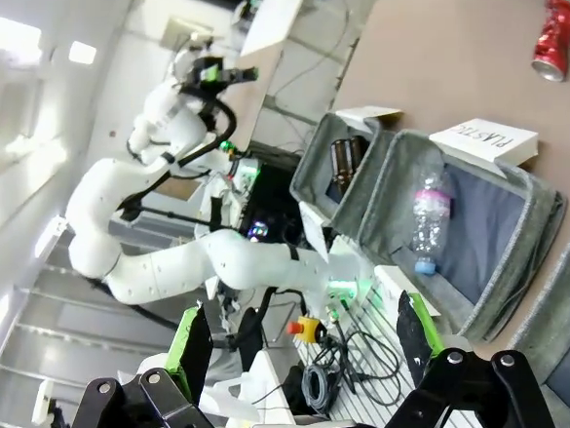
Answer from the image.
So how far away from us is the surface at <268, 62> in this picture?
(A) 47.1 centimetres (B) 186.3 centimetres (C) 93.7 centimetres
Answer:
B
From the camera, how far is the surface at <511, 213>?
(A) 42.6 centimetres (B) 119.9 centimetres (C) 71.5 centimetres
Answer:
A
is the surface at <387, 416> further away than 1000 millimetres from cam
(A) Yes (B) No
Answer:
B
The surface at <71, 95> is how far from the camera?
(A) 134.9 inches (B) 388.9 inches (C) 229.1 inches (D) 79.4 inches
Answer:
A
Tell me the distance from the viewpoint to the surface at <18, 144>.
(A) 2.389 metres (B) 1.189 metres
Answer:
A
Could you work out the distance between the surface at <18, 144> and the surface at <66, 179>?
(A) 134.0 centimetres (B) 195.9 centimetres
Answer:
B
